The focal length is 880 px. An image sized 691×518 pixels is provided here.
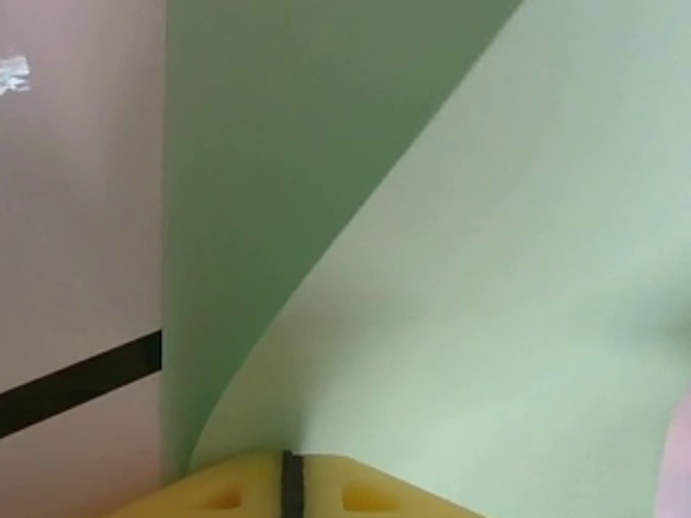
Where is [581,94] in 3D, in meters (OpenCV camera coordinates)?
(0.032, -0.022, 0.119)

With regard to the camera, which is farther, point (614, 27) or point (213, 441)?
point (614, 27)

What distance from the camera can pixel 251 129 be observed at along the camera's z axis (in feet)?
0.283

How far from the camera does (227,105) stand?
0.084 m

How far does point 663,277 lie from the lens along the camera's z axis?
0.473 feet

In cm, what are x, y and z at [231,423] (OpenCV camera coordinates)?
(-1.2, 1.7, 9.1)

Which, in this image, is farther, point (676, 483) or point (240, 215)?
point (676, 483)

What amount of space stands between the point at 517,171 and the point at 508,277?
0.54 inches

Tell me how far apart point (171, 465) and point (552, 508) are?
6.9 cm

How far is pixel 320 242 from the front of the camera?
9.4 cm

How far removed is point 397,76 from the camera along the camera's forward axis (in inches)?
3.83

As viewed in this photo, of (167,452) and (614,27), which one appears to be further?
(614,27)

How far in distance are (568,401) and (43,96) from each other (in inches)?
3.54

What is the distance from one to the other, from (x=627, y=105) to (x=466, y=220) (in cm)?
3.8

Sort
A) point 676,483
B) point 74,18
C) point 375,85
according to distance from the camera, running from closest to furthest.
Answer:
point 74,18, point 375,85, point 676,483

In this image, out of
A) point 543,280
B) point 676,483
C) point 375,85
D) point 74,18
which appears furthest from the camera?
point 676,483

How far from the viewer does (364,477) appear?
87mm

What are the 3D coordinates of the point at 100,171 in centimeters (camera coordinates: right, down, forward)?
(-2.2, -0.8, 7.6)

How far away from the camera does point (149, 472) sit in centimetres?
8.6

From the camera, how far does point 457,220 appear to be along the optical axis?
0.107m

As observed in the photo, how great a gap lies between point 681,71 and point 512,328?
0.173 ft

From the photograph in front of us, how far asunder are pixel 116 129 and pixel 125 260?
0.012 m

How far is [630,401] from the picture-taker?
0.478ft
